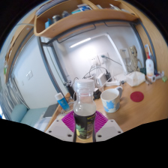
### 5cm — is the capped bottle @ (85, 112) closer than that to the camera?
no

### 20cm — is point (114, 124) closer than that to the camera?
yes

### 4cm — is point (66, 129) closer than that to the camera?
no

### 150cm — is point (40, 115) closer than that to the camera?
yes

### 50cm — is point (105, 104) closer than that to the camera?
yes

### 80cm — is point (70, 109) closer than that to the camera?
yes

